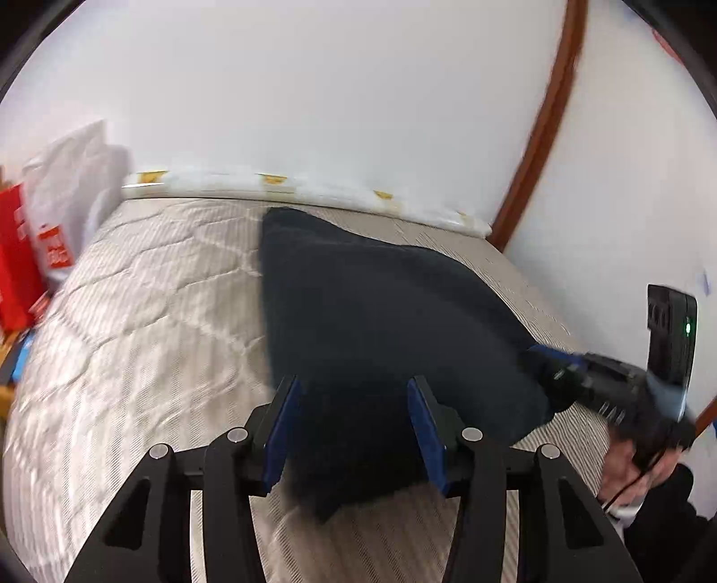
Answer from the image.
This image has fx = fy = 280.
The range from the camera to pixel (350,543) is thirteen centimetres.
The actual distance between pixel (434,226) and pixel (350,543) is close to sixty-seven centimetres.
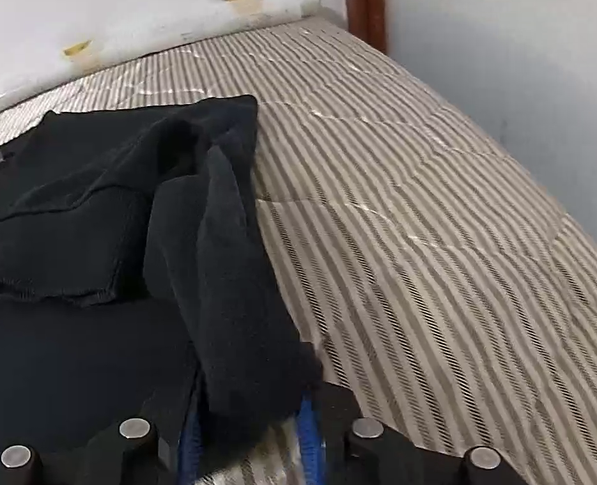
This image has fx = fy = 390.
The range from the camera to pixel (553,103) is thirty-five centimetres.
The actual distance between pixel (394,73) and pixel (528,234) is close to twenty-four centimetres.
